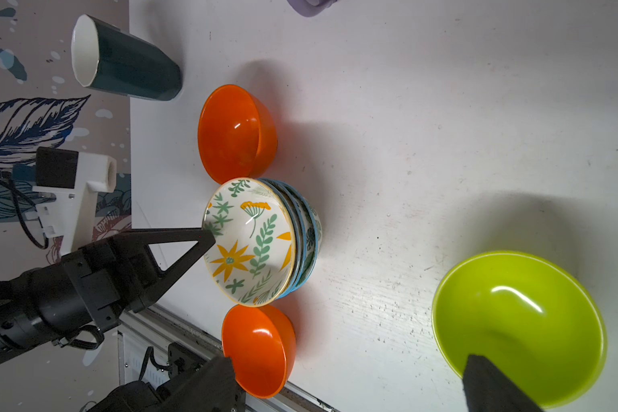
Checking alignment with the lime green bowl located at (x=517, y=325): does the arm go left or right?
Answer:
Right
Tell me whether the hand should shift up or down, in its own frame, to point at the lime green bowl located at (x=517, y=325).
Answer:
Down
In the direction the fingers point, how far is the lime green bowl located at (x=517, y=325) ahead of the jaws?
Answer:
4in
